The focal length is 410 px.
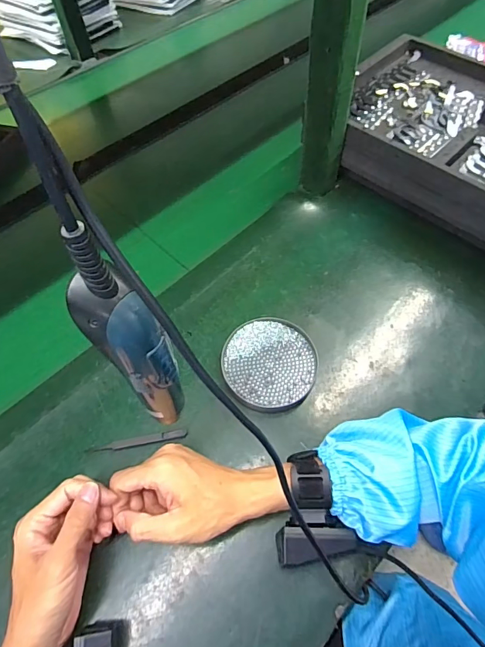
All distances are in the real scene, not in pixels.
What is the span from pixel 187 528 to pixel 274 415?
0.152 m

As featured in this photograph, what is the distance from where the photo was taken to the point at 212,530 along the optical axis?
0.361 meters

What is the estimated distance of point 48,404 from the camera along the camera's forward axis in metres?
0.470

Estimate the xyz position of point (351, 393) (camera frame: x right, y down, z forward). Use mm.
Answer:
(124, 78, 476)

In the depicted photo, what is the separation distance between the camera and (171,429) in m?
0.457

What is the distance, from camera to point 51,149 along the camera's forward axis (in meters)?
0.152

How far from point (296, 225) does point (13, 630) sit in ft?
1.772

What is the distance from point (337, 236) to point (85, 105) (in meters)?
0.764

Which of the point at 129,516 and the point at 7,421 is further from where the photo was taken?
the point at 7,421

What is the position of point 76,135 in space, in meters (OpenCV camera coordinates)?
(-0.424, -0.482, 1.002)

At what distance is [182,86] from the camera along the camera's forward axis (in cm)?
115.9

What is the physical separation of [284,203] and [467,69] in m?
0.413

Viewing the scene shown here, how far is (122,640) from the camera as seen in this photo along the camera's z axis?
362 mm

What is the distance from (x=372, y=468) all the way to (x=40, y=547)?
283mm

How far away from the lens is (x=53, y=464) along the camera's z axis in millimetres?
440

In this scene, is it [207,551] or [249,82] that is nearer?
[207,551]

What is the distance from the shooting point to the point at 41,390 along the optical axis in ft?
1.566

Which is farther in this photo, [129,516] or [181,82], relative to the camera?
[181,82]

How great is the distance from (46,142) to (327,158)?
516mm

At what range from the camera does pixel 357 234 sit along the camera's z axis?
608mm

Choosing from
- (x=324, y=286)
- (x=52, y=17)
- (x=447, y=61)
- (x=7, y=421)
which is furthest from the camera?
(x=52, y=17)

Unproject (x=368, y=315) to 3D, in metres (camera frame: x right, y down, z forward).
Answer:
(0.163, -0.012, 0.531)

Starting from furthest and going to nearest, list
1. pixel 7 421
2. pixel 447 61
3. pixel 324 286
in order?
pixel 447 61, pixel 324 286, pixel 7 421
